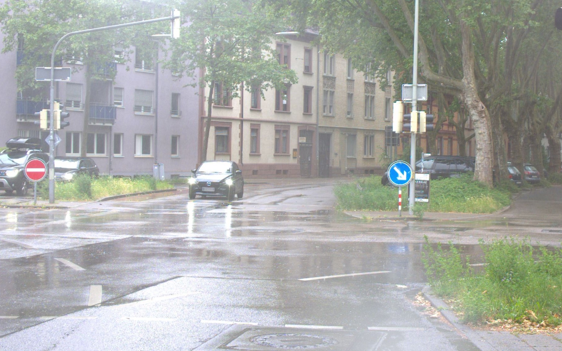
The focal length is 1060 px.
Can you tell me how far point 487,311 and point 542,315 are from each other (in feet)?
1.72

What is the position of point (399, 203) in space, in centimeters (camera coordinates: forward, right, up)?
(3236, 365, -86)

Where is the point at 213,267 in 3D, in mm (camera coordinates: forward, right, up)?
(13250, -844, -1149)

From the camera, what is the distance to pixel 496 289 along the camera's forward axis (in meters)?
10.7

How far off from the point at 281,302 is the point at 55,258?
2028cm

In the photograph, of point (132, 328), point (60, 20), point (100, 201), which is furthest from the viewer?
point (60, 20)

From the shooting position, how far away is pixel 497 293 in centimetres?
1065

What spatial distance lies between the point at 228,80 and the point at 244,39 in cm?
653

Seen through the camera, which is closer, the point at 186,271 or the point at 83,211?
the point at 186,271

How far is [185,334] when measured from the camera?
865 centimetres

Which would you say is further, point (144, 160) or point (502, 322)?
point (144, 160)

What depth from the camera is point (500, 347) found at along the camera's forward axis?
857 cm

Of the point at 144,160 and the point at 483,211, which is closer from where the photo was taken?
the point at 483,211

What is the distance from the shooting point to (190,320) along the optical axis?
9361mm

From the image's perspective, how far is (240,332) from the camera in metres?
8.88

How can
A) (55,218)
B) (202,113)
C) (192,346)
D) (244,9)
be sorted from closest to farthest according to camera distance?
(192,346) < (55,218) < (244,9) < (202,113)

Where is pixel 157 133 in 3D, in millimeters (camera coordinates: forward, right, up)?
(68727, -8016, 2684)

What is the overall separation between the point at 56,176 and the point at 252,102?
48.2 meters

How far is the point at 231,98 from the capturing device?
67.1 meters

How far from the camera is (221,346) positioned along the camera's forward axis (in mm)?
8165

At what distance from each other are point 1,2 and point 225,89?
71.0ft

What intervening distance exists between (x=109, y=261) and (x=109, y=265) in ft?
0.40

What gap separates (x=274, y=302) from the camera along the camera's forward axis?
423 inches
